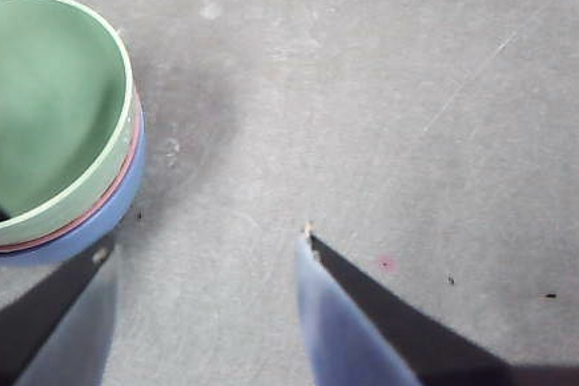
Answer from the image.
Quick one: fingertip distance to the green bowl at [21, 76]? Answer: 27.5 cm
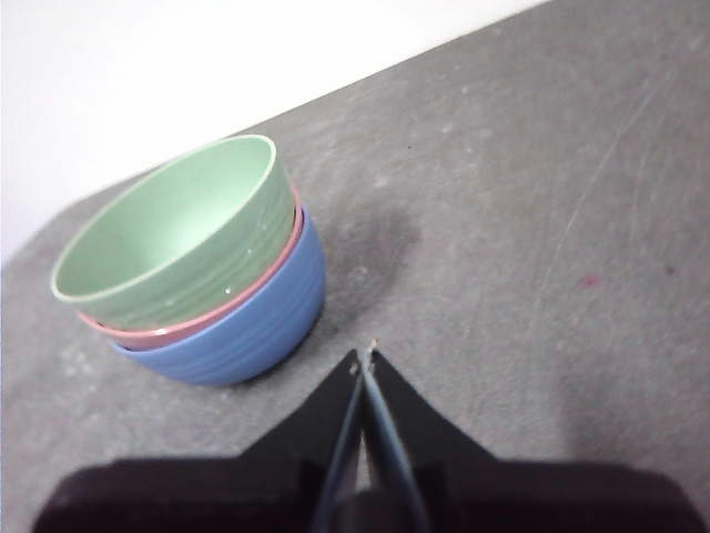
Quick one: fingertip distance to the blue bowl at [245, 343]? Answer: 17.6 cm
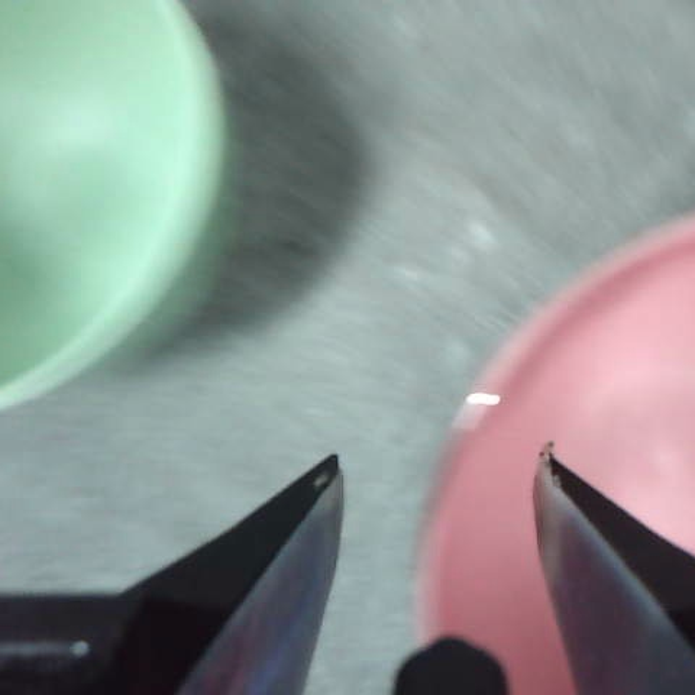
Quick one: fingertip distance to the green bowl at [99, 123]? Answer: 21.2 cm
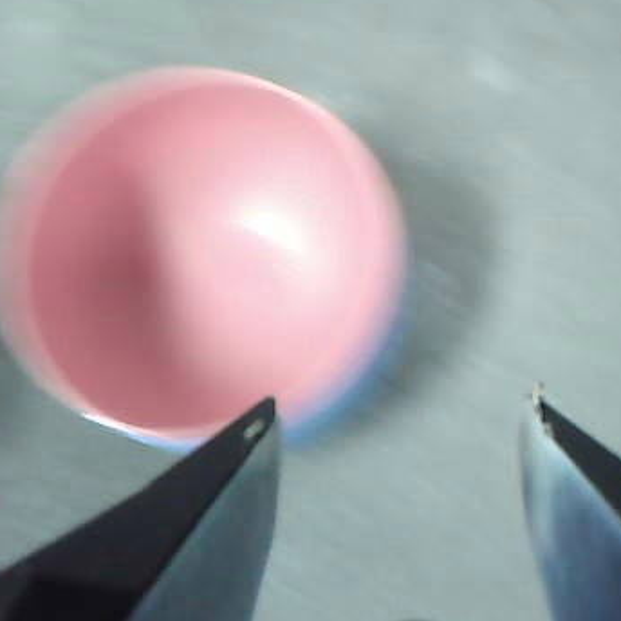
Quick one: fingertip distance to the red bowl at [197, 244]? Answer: 29.2 cm
